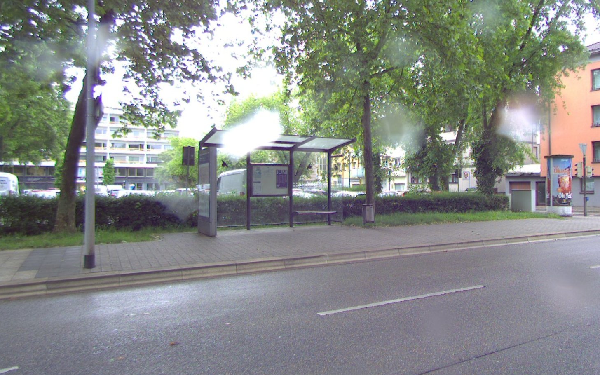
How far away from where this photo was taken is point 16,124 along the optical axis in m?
50.1

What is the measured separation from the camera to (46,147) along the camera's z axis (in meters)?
56.8

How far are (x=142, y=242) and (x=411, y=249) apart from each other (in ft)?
20.8

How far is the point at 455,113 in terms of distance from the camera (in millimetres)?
29064

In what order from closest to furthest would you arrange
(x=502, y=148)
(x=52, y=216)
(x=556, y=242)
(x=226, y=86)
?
(x=556, y=242), (x=52, y=216), (x=226, y=86), (x=502, y=148)

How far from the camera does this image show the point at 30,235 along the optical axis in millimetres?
10378

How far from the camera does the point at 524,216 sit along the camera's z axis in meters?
16.2

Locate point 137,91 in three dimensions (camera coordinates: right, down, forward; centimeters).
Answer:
(-576, -329, 1480)

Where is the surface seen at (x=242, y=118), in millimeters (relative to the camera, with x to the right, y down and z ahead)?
(-5782, -6668, 41321)

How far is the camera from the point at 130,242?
9567 millimetres

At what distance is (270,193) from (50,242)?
6.12 m

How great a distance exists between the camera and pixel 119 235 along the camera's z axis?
10286 mm

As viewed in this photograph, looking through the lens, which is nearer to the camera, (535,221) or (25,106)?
(535,221)

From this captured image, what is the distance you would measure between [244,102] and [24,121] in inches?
1164

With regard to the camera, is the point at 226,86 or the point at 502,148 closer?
the point at 226,86

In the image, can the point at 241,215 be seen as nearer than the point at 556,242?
No

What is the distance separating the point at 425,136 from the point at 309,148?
1518cm

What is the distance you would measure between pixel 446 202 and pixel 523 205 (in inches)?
185

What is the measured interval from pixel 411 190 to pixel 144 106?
40.1 ft

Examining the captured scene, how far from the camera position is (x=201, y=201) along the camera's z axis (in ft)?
46.3

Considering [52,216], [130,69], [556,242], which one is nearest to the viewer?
[556,242]

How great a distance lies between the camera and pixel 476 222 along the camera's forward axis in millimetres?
13941

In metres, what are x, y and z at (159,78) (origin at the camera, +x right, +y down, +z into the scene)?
(-4.84, -3.64, 14.27)
